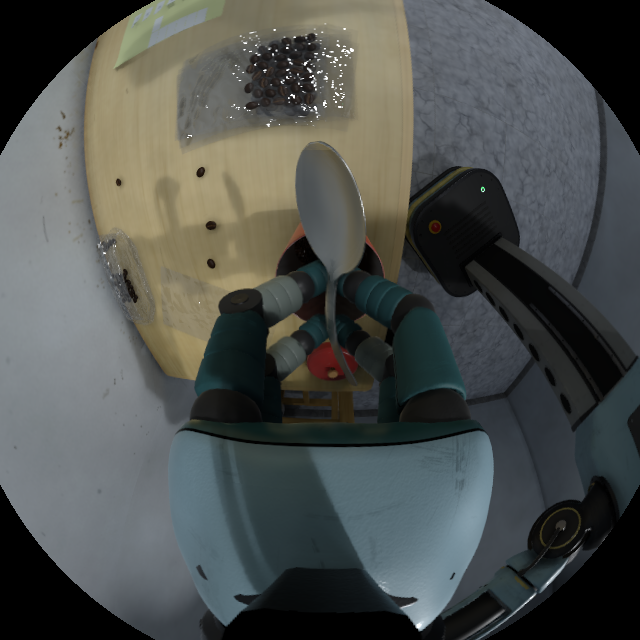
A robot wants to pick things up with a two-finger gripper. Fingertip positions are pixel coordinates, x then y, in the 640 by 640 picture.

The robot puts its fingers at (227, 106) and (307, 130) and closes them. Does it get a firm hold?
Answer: No

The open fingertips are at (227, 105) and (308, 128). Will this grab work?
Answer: No

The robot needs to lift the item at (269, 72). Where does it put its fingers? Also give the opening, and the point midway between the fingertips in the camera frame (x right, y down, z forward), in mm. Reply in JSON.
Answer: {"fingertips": [[240, 84], [328, 76]], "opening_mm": 83, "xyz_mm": [-34, -221, 106]}

